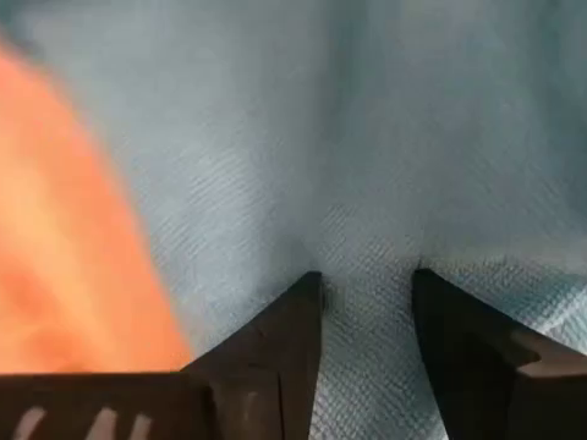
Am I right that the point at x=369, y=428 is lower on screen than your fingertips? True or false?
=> true
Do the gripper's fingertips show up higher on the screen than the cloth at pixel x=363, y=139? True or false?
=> false
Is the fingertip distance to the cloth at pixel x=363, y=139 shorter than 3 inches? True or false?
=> true
